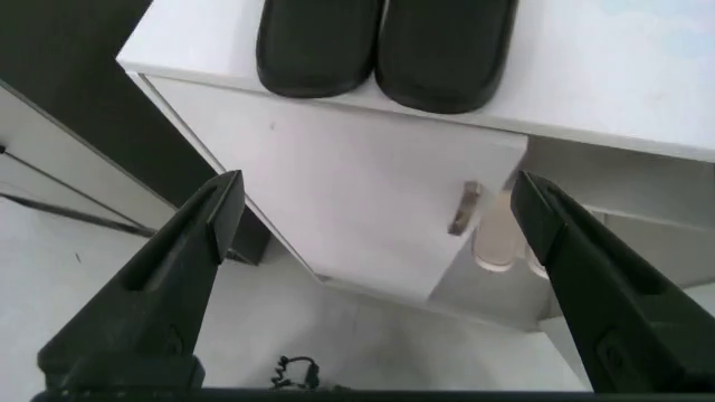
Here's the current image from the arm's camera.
nearer to lens (the spot at (385, 371) / the spot at (269, 245)):
spot at (385, 371)
camera depth of the spot at (418, 372) (cm):
80.1
distance from camera to the spot at (400, 312) (cm):
85.1
camera-to-spot at (256, 241) distance (cm):
90.0
d(the spot at (256, 241), the spot at (400, 312)) (cm):
38.5
